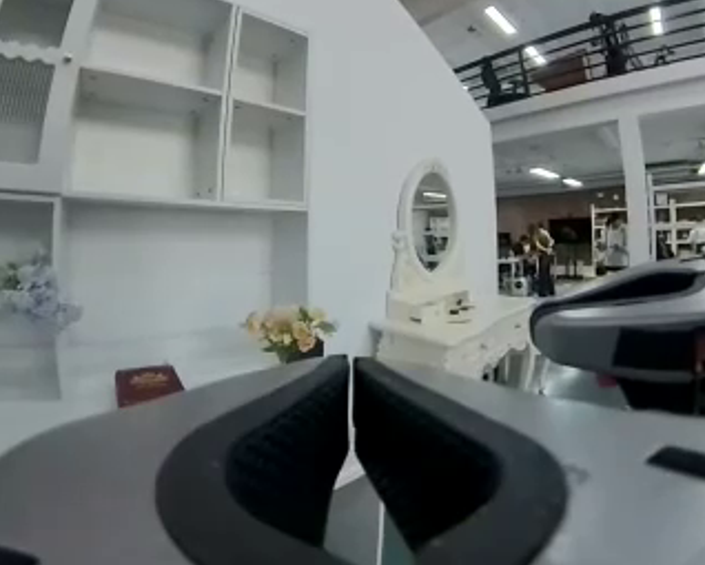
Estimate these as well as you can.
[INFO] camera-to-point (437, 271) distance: 1.95 meters
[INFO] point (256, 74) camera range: 1.09 meters
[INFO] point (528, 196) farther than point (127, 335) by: 5.25 meters
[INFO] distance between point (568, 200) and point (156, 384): 6.88 meters
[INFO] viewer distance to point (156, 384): 0.80 meters
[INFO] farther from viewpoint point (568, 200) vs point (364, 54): Point (568, 200)
